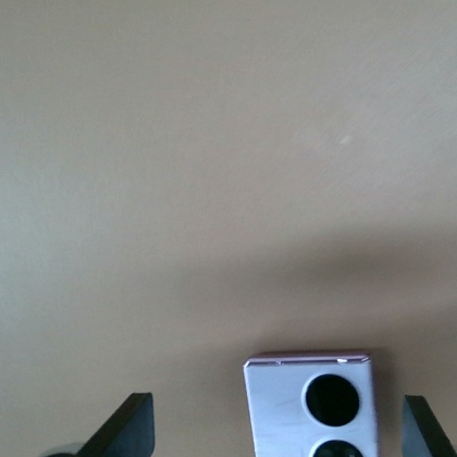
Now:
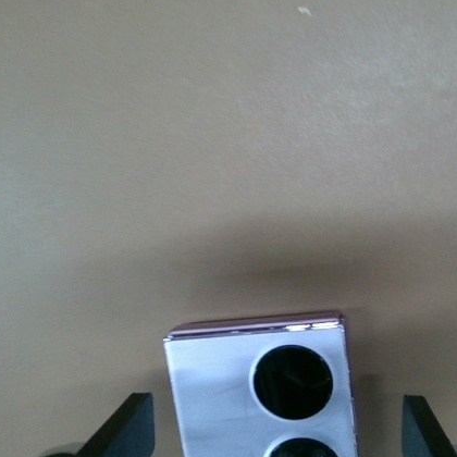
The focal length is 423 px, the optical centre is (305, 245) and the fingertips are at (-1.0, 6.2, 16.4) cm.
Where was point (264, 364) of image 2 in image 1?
[312, 386]
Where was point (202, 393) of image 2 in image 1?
[269, 404]
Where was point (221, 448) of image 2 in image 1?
[280, 444]
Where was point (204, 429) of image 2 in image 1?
[268, 429]
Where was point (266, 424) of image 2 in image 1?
[312, 429]
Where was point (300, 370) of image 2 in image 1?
[338, 389]
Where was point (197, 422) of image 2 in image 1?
[264, 424]
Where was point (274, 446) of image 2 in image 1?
[318, 445]
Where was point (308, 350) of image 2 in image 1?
[344, 378]
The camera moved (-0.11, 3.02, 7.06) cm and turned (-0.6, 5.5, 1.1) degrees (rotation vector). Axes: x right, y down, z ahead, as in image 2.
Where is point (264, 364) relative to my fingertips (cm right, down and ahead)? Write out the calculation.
Same point in image 1: (312, 386)
Lens distortion: small
Without the rotation = (312, 386) rotated by (0.6, -5.5, -1.1) degrees = (274, 382)
Parallax in y = 382 - 364 = 18 px
Pixels from centre = 382 - 245 = 137 px
Depth = (focal length * move down - pixels from centre * move ahead) / parallax = (423 * 3.02 - 137 * 7.06) / 18 = (1277.46 - 967.22) / 18 = 310.24 / 18 = 17.2 cm
Right of the camera = (x - centre x) * depth / focal length = (264 - 305) * 17.2 / 423 = -1.7 cm
Down from the camera = (y - centre y) * depth / focal length = (364 - 245) * 17.2 / 423 = 4.8 cm
From the fingertips = (right, down, depth) - fingertips = (-1.7, 4.8, 17.2) - (-1.0, 6.2, 16.4) = (-0.7, -1.4, 0.8) cm
If I closed now, would that point be between the fingertips? maybe
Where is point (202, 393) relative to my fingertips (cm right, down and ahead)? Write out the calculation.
Same point in image 1: (269, 404)
Lens distortion: small
Without the rotation = (269, 404) rotated by (0.6, -5.5, -1.1) degrees = (231, 402)
Parallax in x = 231 - 202 = 29 px
Pixels from centre = 231 - 305 = -74 px
Depth = (focal length * move right - pixels from centre * move ahead) / parallax = (423 * (-0.11) - (-74) * 7.06) / 29 = (-46.53 - (-522.44)) / 29 = 475.91 / 29 = 16.4 cm
Right of the camera = (x - centre x) * depth / focal length = (202 - 305) * 16.4 / 423 = -4.0 cm
Down from the camera = (y - centre y) * depth / focal length = (393 - 245) * 16.4 / 423 = 5.7 cm
From the fingertips = (right, down, depth) - fingertips = (-4.0, 5.7, 16.4) - (-1.0, 6.2, 16.4) = (-3.0, -0.5, 0.0) cm
If I closed now, would that point be between the fingertips? maybe
